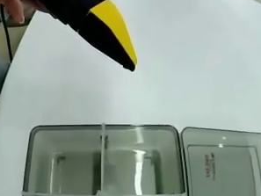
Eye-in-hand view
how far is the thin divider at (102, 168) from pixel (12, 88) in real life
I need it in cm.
16

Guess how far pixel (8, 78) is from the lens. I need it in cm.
22

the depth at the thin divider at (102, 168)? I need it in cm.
16

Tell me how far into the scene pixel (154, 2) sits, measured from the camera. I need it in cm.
36

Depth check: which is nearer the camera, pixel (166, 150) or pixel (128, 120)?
pixel (166, 150)

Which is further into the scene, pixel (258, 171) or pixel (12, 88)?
pixel (12, 88)

